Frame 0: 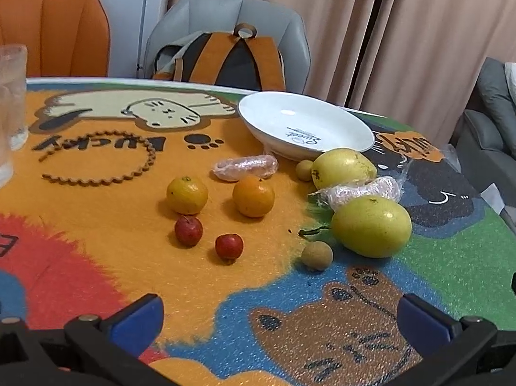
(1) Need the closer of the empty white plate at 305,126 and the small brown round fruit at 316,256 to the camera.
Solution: The small brown round fruit is in front.
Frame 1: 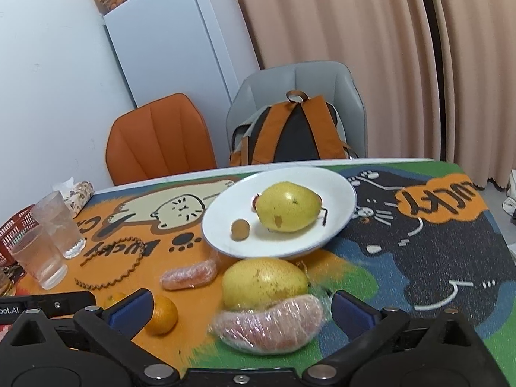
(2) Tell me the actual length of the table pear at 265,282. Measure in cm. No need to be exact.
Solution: I'd put the table pear at 265,282 at 8cm.
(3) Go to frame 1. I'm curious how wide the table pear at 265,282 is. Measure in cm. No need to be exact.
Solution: My estimate is 5cm.
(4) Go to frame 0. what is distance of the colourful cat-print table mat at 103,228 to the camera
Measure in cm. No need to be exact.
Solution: That's 30cm.
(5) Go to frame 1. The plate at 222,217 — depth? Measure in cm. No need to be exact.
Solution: Depth: 40cm.
